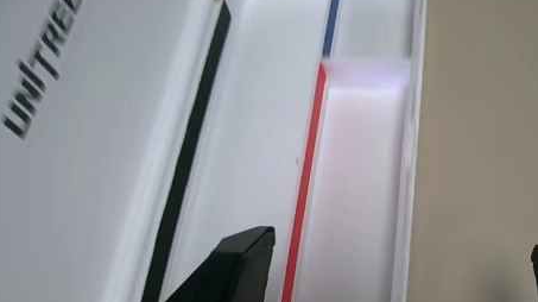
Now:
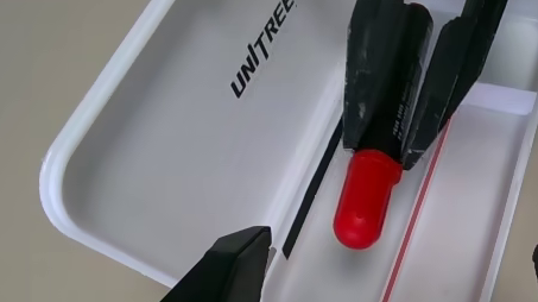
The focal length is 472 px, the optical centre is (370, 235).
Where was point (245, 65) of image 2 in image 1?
[22, 93]
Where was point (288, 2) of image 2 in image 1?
[72, 1]
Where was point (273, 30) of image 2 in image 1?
[58, 40]
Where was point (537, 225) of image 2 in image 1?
[441, 215]
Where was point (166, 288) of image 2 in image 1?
out of view
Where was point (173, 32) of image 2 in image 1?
out of view
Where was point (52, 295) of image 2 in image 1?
out of view
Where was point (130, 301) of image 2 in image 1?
out of view
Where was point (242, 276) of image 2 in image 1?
on the gripper
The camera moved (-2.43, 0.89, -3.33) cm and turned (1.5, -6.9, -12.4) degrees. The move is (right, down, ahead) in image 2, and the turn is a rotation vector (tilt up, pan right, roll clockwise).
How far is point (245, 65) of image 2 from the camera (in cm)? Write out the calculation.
Match in image 1: (22, 93)
Lens distortion: small
Without the rotation = (22, 93) rotated by (-1.5, 6.9, 12.4) degrees = (138, 56)
Shift in x = 138 - 245 = -107 px
Pixels from centre = 138 - 370 = -232 px
Depth = (focal length · move right - pixels from centre · move ahead) / shift = (472 · (-2.43) - (-232) · (-3.33)) / (-107) = (-1146.96 - 772.56) / (-107) = -1919.52 / (-107) = 17.9 cm
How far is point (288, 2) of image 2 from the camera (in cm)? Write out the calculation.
Match in image 1: (72, 1)
Lens distortion: small
Without the rotation = (72, 1) rotated by (-1.5, 6.9, 12.4) degrees = (199, -19)
Shift in x = 199 - 288 = -89 px
Pixels from centre = 199 - 370 = -171 px
Depth = (focal length · move right - pixels from centre · move ahead) / shift = (472 · (-2.43) - (-171) · (-3.33)) / (-89) = (-1146.96 - 569.43) / (-89) = -1716.39 / (-89) = 19.3 cm
